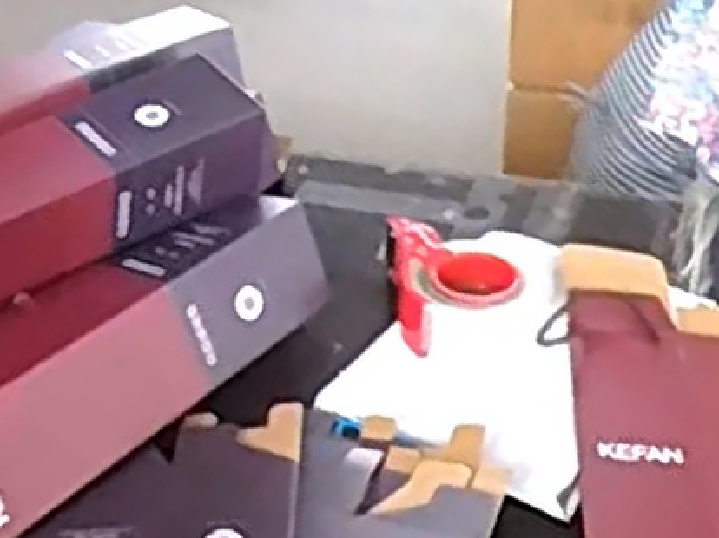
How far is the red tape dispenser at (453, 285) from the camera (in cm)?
120.6
